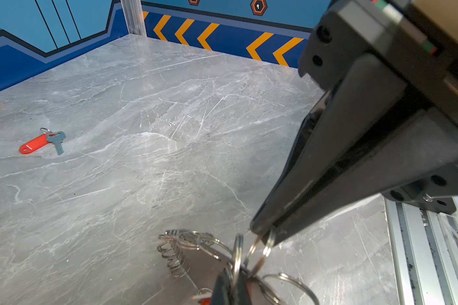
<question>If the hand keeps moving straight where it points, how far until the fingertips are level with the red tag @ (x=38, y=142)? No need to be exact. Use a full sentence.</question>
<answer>The approach-axis offset between the TCP and the red tag @ (x=38, y=142) is 26 centimeters.</answer>
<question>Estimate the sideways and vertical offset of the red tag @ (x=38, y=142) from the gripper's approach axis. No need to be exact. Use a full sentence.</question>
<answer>Aligning the claw with the red tag @ (x=38, y=142) in the tool frame takes 29 centimeters to the left and 4 centimeters down.</answer>
